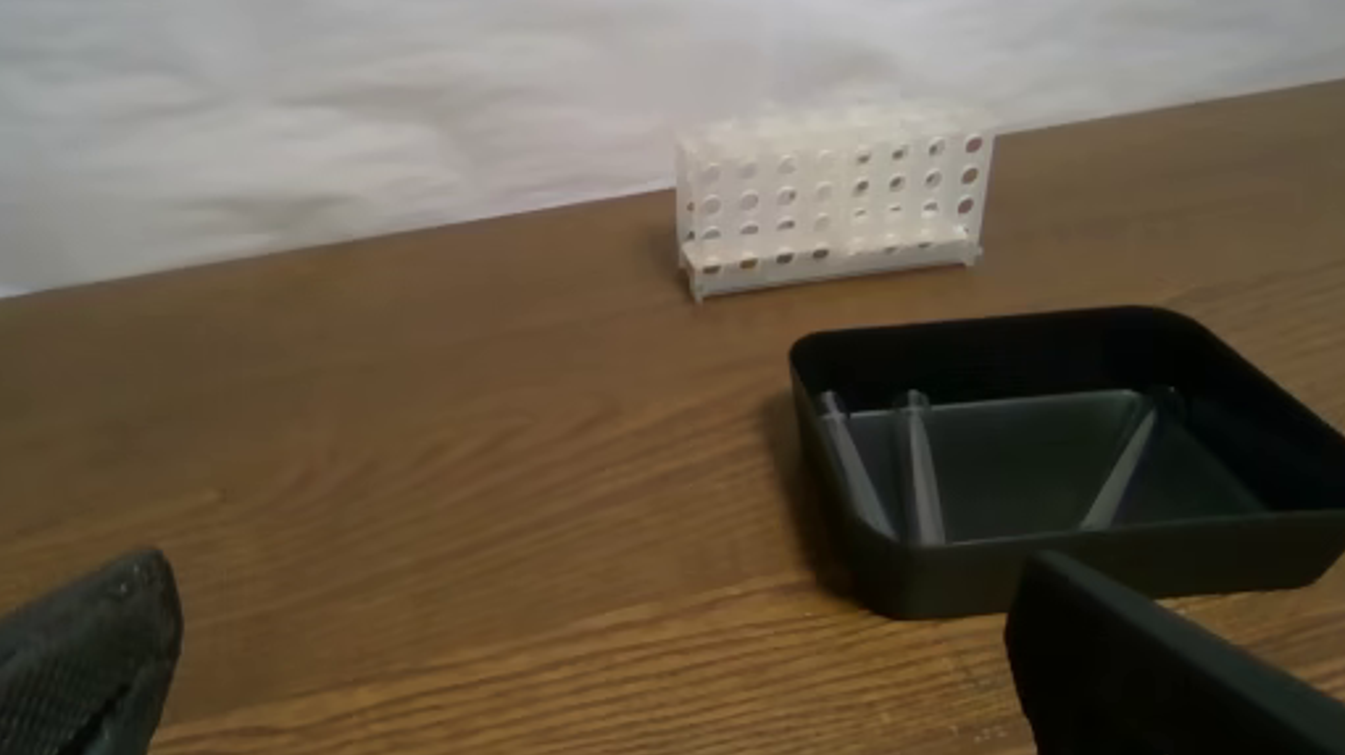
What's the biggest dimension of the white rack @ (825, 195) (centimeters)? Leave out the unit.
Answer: 19.2
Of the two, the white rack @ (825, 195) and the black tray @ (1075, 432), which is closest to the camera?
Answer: black tray
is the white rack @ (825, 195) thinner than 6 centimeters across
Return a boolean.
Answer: False
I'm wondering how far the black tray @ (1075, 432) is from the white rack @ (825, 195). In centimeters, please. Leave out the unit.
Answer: 18.0
